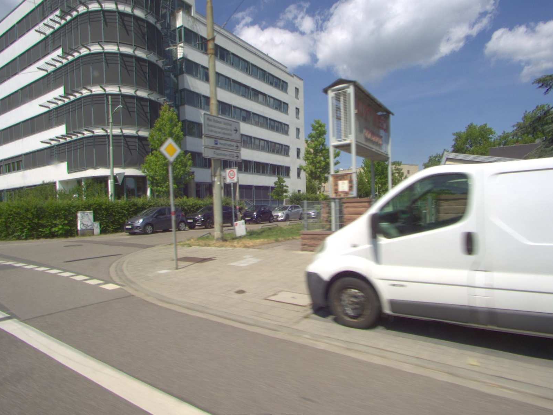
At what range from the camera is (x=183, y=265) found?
8610 mm

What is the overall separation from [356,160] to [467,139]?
8179 centimetres

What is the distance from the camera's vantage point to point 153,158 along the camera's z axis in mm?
26019

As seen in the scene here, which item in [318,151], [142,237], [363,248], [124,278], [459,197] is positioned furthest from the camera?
[318,151]

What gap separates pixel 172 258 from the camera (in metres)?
9.71

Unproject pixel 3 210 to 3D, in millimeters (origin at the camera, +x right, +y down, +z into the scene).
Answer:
(-14280, 165, 17260)

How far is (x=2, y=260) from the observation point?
1028cm

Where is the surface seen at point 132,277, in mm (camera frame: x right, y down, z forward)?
(-3177, 1481, 7333)

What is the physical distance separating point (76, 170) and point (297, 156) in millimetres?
33681

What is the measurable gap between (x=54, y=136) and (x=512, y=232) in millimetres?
35052

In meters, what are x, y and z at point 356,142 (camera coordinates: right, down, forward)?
(2.23, -1.74, 9.59)

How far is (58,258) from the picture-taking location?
10.3 meters

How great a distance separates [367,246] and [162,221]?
16951mm

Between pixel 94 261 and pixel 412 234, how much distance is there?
892 centimetres

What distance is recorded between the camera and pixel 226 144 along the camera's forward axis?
41.9ft

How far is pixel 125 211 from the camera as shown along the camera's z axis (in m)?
20.3

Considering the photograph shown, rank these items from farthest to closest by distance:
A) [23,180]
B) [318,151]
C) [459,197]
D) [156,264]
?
[23,180] → [318,151] → [156,264] → [459,197]

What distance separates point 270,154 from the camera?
47989 mm

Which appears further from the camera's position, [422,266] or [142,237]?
[142,237]

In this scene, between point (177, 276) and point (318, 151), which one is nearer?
point (177, 276)

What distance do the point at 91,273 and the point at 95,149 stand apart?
21700 millimetres

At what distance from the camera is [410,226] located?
4.07 metres

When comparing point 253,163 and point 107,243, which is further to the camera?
point 253,163
